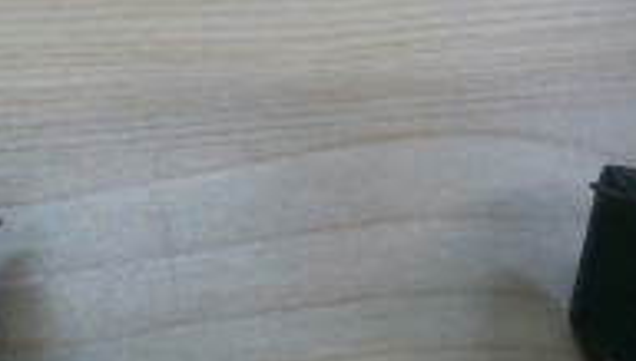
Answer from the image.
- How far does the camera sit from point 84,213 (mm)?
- 103 millimeters
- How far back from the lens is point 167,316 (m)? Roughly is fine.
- 0.10 meters
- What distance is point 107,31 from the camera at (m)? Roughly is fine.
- 0.12 meters
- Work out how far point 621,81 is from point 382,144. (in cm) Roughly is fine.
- 4 centimeters
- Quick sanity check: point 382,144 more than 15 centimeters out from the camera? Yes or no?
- no
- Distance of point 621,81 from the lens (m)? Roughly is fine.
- 0.13 meters
